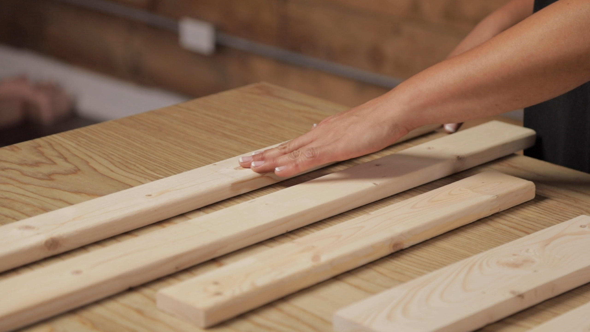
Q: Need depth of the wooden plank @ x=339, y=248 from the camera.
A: 1.16 meters
